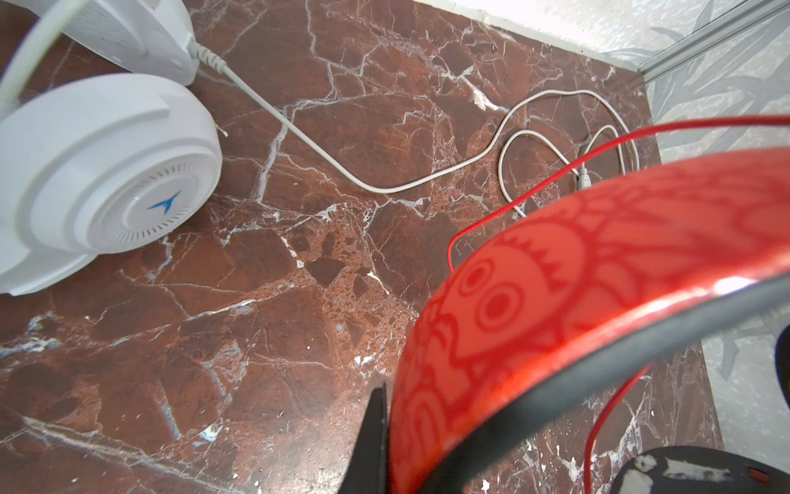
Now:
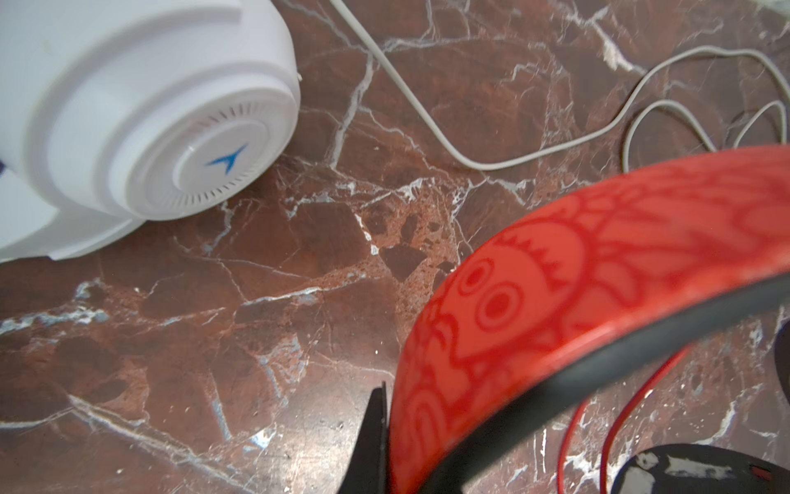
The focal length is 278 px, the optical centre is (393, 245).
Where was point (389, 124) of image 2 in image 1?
[305, 164]
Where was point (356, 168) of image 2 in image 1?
[279, 200]
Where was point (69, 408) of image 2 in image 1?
[24, 428]
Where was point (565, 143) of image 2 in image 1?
[452, 167]
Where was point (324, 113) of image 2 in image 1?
[249, 160]
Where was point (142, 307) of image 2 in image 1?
[93, 332]
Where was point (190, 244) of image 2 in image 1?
[135, 275]
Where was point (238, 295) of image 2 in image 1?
[181, 313]
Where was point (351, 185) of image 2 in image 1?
[275, 214]
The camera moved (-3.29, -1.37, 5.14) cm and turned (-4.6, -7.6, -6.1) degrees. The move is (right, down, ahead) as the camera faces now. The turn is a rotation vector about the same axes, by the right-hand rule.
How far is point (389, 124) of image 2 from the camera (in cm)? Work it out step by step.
Match in image 1: (305, 164)
Lens distortion: small
Without the rotation = (305, 164) rotated by (4.6, 7.6, 6.1) degrees = (352, 135)
Disparity in x = 352 - 389 = -37 px
Pixels from centre = 352 - 393 = -41 px
Depth = (focal length * move right - pixels from centre * move ahead) / disparity = (278 * (-3.29) - (-41) * 5.14) / (-37) = (-914.62 - (-210.74)) / (-37) = -703.88 / (-37) = 19.0 cm
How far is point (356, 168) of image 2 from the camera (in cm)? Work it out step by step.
Match in image 1: (279, 200)
Lens distortion: small
Without the rotation = (279, 200) rotated by (4.6, 7.6, 6.1) degrees = (325, 169)
Disparity in x = 325 - 356 = -31 px
Pixels from centre = 325 - 393 = -68 px
Depth = (focal length * move right - pixels from centre * move ahead) / disparity = (278 * (-3.29) - (-68) * 5.14) / (-31) = (-914.62 - (-349.52)) / (-31) = -565.1 / (-31) = 18.2 cm
